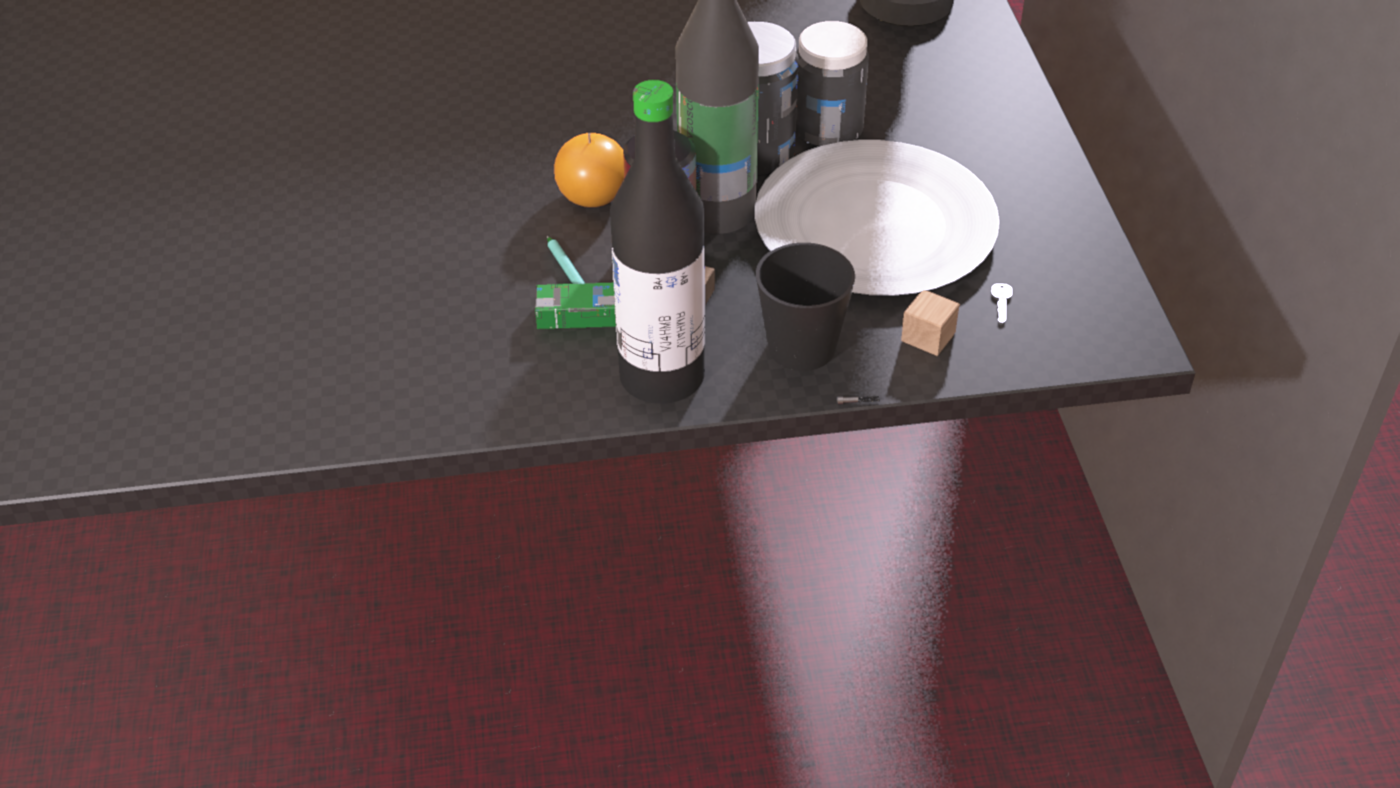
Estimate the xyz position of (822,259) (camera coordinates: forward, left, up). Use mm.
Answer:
(1469, -108, 119)

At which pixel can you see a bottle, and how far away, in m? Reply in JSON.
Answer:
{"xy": [658, 261], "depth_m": 1.333}

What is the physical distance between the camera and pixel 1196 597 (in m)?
1.99

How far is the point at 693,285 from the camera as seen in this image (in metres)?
1.37

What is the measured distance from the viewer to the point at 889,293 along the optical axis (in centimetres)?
152.5

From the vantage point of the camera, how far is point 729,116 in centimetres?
151.4

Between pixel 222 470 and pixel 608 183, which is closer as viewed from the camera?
pixel 222 470

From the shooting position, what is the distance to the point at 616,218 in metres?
1.33

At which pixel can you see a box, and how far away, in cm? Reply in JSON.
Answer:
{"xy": [575, 305], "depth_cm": 150.5}

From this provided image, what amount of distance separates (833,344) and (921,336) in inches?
3.24

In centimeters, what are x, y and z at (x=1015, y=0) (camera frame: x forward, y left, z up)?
(322.1, -61.2, 76.3)

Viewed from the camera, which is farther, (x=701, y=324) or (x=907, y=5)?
(x=907, y=5)

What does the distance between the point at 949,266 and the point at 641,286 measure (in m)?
0.35

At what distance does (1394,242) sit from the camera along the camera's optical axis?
4.767 ft

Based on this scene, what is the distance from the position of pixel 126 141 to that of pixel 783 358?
2.460 ft

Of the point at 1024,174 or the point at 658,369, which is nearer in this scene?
the point at 658,369

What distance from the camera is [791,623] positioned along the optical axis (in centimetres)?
217.7

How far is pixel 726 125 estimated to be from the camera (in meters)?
1.52

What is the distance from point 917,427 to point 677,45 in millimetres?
1047
